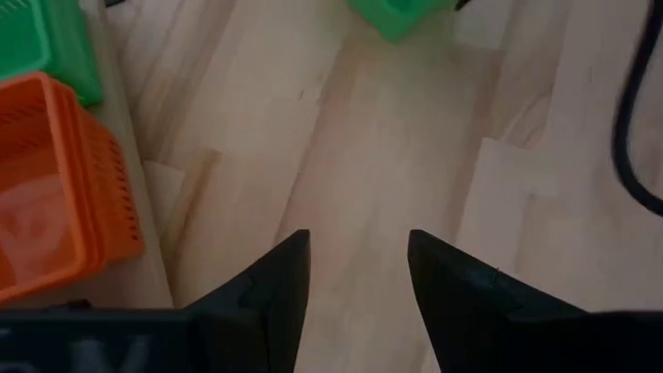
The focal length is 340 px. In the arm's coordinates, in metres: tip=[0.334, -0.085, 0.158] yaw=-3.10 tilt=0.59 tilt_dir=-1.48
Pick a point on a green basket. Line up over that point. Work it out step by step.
Green basket: at (45, 37)
Spot straight below the gripper: (354, 263)
Gap right in the picture: about -0.179 m
Gap up in the picture: about 0.126 m
Picture right, in the arm's axes = (cos(yaw), sin(yaw)) = (cos(-3.10), sin(-3.10)) = (-0.999, -0.042)
Picture up, in the arm's axes = (-sin(yaw), cos(yaw)) = (0.042, -0.999)
Move = gap right * picture right + gap up * picture up = -0.179 * (-0.999, -0.042) + 0.126 * (0.042, -0.999) = (0.184, -0.118) m
Target = tip + move = (0.334, -0.085) + (0.184, -0.118) = (0.518, -0.203) m
Length of the move = sqrt(0.184^2 + (-0.118)^2) = 0.219 m
Lined up already (within 0.02 m)? 0.219 >= 0.02, so no
